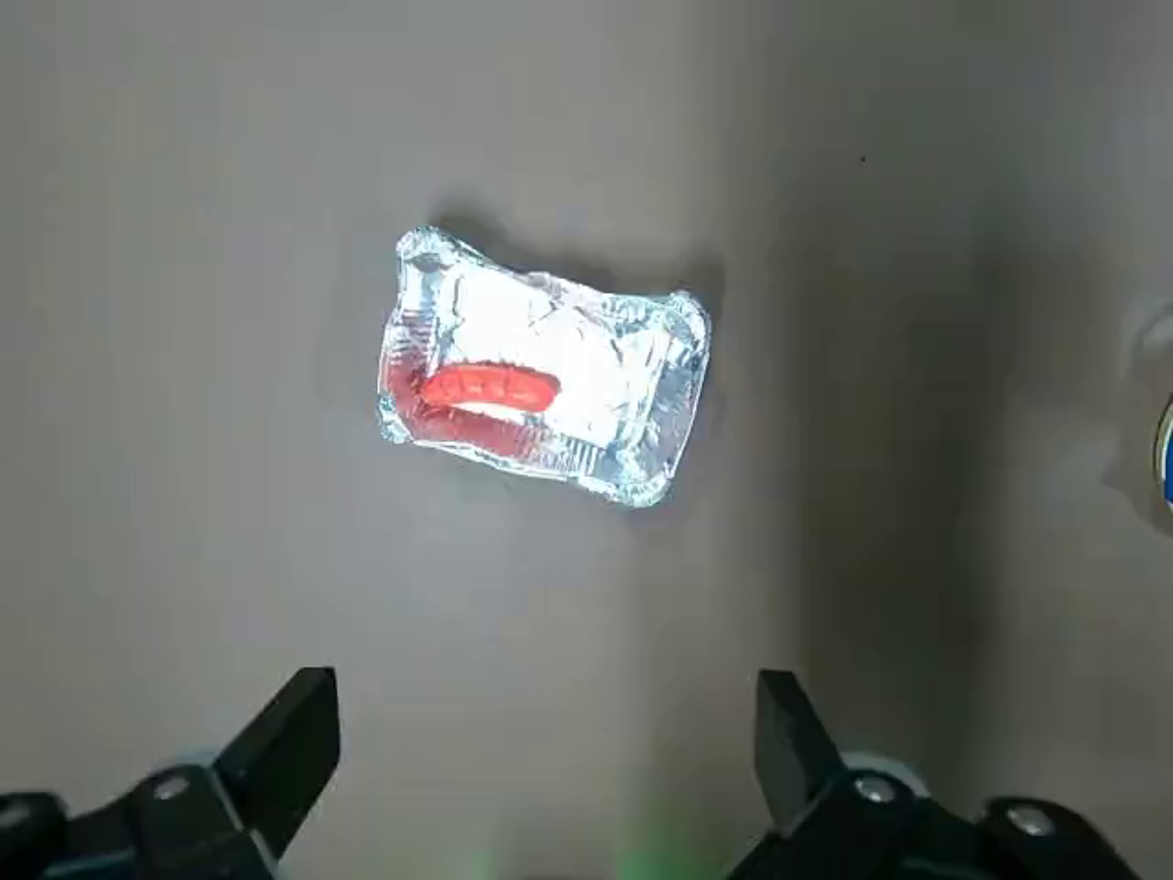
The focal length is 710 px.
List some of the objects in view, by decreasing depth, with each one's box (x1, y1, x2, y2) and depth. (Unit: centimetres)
- aluminum foil tray: [378, 227, 711, 508]; 53.4 cm
- red sausage: [420, 363, 561, 412]; 53.0 cm

